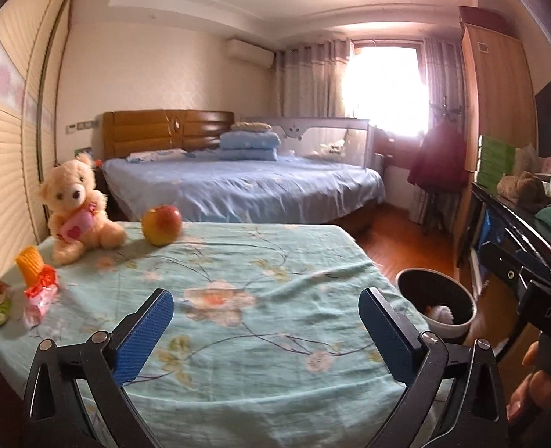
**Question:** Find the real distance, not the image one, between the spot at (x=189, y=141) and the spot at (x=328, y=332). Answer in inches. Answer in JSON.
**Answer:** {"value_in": 108.8}

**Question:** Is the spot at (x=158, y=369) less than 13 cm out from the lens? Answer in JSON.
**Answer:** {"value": false}

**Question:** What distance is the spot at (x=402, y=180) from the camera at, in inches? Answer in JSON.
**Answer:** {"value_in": 94.6}

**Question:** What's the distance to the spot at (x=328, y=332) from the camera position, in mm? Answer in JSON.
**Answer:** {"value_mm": 261}

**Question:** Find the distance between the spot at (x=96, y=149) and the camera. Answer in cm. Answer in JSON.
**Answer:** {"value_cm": 175.3}

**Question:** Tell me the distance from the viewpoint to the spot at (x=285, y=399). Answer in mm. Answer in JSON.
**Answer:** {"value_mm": 167}

